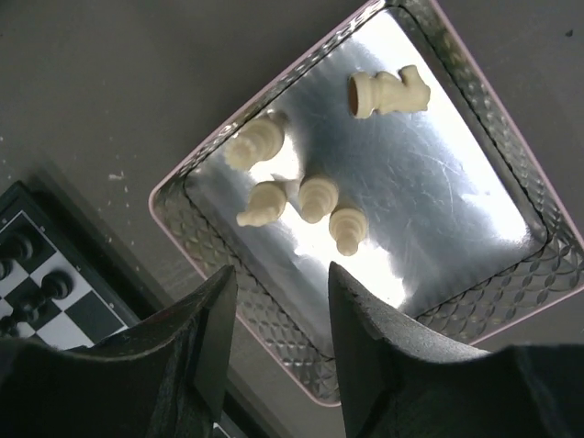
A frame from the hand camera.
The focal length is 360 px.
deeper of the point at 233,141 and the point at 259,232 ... the point at 259,232
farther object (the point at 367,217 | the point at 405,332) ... the point at 367,217
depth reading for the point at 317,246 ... 23.9 cm
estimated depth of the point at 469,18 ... 18.9 cm
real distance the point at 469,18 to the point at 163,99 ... 18.1 cm
